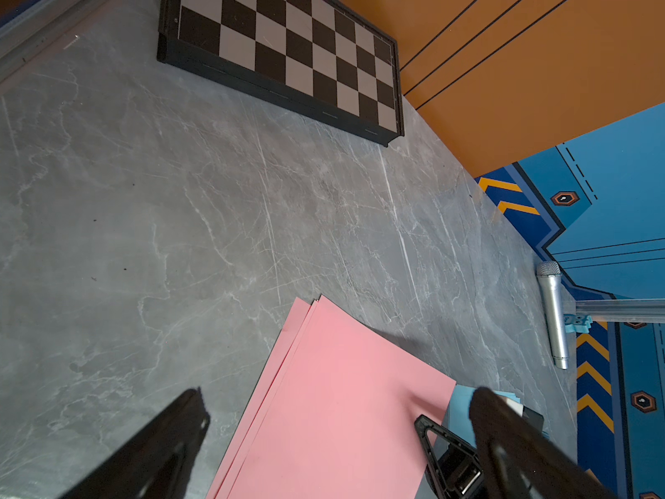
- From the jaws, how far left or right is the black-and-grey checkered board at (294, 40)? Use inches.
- left: 2.1 in
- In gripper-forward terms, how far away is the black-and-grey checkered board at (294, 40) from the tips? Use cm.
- 33.6 cm
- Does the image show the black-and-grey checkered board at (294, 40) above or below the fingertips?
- above
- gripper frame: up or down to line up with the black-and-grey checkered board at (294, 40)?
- up
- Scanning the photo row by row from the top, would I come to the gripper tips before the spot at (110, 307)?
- no
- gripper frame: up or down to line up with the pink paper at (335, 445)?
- down
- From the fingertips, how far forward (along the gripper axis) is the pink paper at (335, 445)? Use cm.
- 12.5 cm
